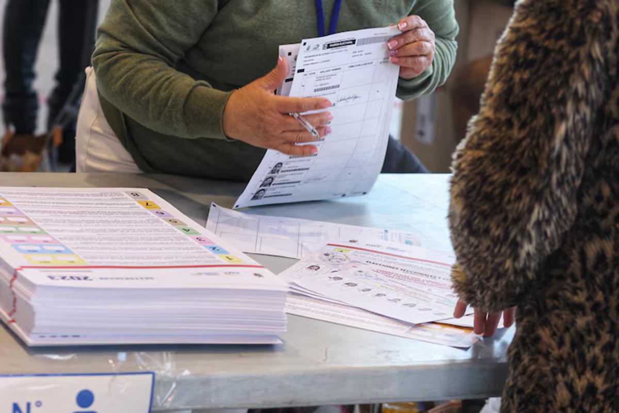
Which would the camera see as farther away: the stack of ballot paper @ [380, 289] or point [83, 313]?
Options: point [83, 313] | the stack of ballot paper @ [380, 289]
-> the stack of ballot paper @ [380, 289]
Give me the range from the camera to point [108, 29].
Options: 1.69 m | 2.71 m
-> 1.69 m
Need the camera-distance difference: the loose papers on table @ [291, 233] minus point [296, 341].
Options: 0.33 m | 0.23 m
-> 0.33 m
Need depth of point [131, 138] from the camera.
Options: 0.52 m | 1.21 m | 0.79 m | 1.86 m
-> 1.86 m
